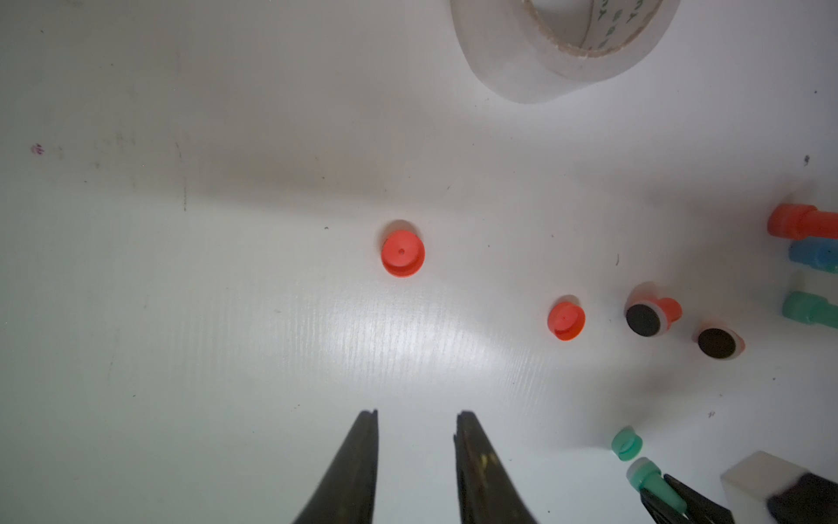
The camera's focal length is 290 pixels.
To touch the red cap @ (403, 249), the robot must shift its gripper one centimetre left, one centimetre up and ten centimetres forward.
